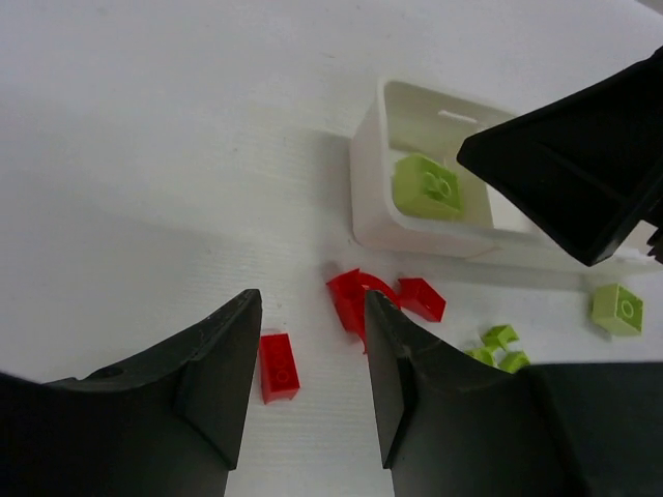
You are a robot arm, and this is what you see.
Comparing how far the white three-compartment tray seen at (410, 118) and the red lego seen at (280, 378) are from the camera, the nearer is the red lego.
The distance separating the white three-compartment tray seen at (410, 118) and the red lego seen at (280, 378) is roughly 18.2 cm.
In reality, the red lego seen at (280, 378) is 1.8 cm wide.
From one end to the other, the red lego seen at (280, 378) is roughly 3.3 cm.
